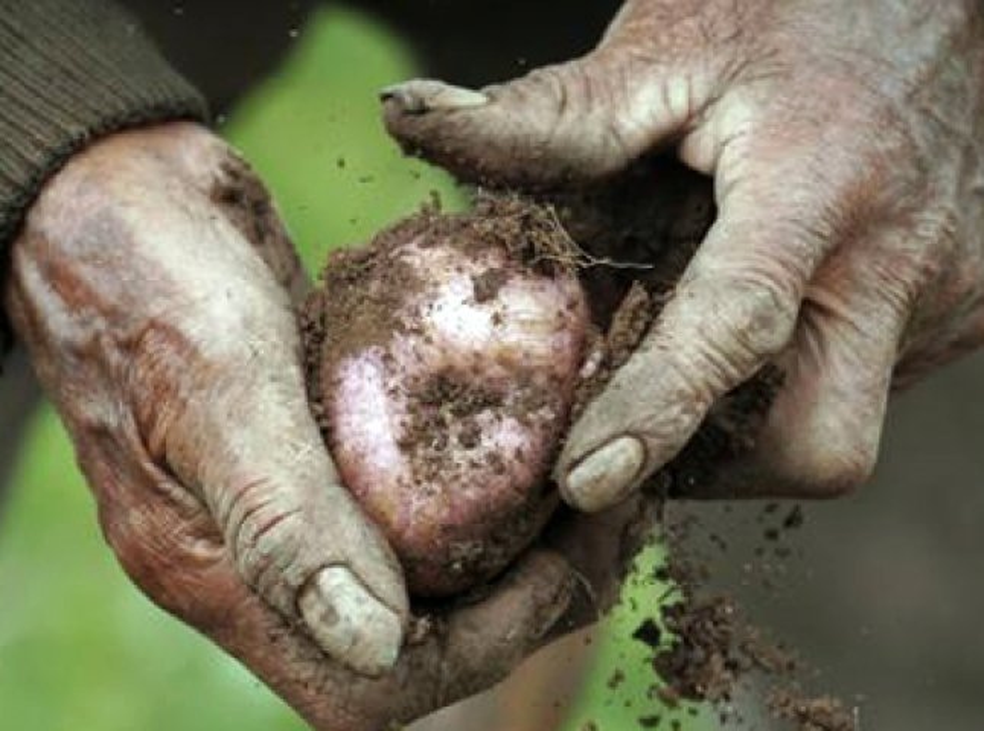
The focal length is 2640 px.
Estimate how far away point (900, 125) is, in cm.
52.7
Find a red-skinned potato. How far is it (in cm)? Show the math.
Position in the image: (451, 384)
Edge pixels: (439, 594), (457, 217)
Span in the image = √((457 − 439)² + (594 − 217)²) = 377 px
True span ≈ 7.0 cm
Distance from the camera = focal length × true span ÷ span in the image = 2640 × 7.0 ÷ 377 = 49.0 cm
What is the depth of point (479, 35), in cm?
66.3
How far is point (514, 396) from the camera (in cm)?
48.8
